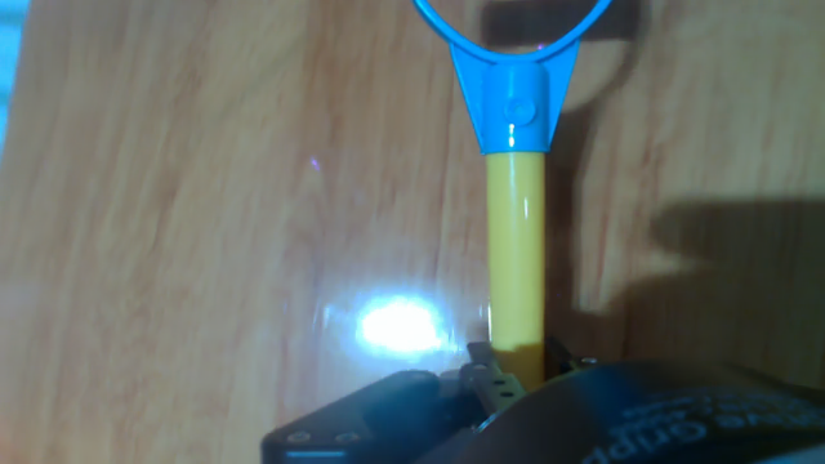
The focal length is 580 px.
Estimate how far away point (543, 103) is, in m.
0.173
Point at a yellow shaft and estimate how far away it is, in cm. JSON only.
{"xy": [513, 168], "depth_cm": 17.3}
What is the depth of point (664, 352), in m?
0.272
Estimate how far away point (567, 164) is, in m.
0.286
